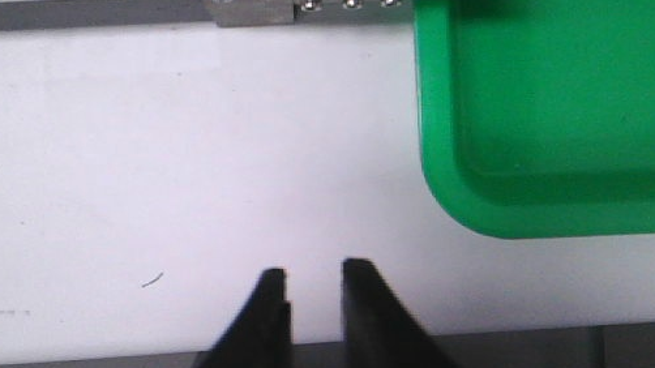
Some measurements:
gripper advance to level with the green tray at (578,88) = 17.9 centimeters.
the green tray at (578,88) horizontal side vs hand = Right.
